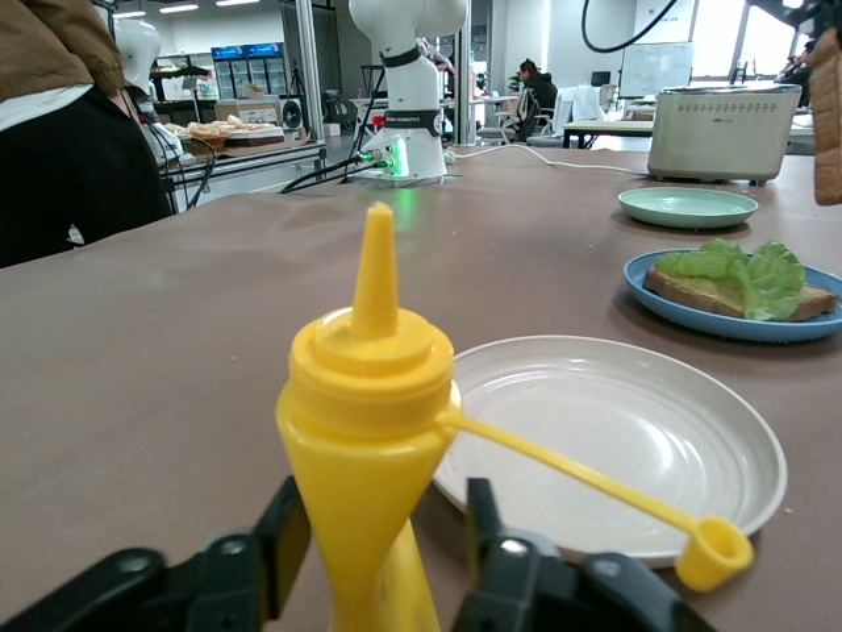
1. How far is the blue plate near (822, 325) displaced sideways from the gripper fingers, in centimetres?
right by 32.4 centimetres
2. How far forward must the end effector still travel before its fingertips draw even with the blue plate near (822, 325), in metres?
0.231 metres
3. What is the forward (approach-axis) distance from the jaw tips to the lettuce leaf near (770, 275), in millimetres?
300 millimetres
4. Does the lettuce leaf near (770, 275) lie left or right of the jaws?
right
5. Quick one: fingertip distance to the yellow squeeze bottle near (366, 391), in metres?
0.076 metres
